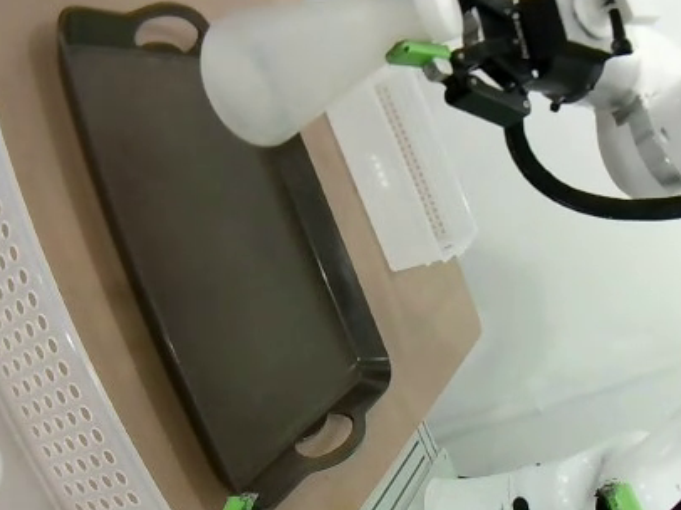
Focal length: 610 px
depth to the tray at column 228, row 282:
19.3 in
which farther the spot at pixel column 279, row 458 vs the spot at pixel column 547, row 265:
The spot at pixel column 547, row 265
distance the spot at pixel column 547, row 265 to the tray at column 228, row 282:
52.4 in
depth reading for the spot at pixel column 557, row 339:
66.5 in
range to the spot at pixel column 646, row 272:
60.8 in
